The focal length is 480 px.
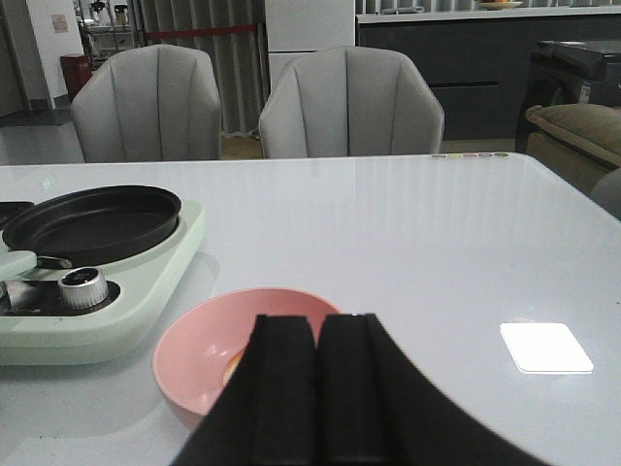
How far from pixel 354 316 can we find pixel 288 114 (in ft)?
3.971

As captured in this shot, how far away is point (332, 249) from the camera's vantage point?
1.865 ft

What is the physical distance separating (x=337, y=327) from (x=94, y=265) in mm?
379

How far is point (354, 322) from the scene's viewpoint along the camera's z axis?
109 mm

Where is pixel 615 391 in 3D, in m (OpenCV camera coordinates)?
(0.226, 0.125, 0.354)

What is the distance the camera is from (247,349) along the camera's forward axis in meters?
0.098

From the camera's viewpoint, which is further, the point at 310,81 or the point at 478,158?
the point at 310,81

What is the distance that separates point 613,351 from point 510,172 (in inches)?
17.70

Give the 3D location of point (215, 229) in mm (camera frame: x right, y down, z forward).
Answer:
(-121, 10, 629)

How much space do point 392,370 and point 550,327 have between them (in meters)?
0.395

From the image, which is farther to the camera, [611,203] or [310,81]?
[310,81]

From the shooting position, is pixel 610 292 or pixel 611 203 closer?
pixel 610 292

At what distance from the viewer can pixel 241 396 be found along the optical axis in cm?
8.3

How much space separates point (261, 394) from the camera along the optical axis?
0.274ft

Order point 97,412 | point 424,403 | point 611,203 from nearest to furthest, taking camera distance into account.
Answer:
point 424,403 < point 97,412 < point 611,203

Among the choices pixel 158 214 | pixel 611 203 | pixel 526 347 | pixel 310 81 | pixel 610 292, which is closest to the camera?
pixel 526 347

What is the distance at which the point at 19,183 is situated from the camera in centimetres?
82.0

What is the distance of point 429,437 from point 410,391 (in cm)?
1.2

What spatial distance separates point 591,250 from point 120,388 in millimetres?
503

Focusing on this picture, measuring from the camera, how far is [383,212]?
2.176ft

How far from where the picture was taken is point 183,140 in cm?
163.8

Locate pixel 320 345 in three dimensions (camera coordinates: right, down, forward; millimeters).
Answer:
(3, 26, 102)

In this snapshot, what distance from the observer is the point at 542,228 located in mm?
598
